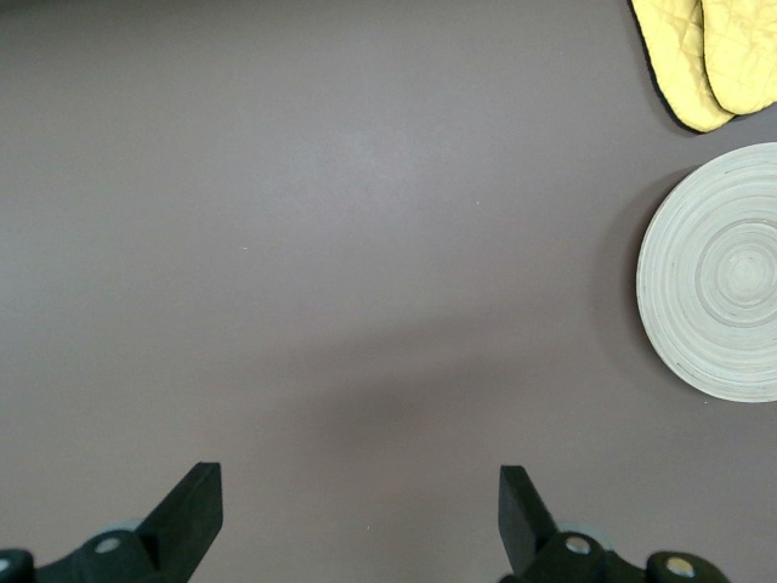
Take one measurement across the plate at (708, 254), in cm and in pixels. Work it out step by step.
Physical size: about 27.1 cm
Edge pixels: (707, 164), (707, 392)
Size in the image = 392 - 164 = 228 px
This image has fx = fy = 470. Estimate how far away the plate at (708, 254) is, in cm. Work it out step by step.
Distance = focal length * physical size / size in the image = 470 * 27.1 / 228 = 55.9 cm
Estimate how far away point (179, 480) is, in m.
0.59
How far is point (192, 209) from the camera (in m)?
0.55
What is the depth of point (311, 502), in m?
0.60
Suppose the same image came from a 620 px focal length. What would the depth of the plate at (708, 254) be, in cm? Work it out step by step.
Distance = focal length * physical size / size in the image = 620 * 27.1 / 228 = 73.7 cm
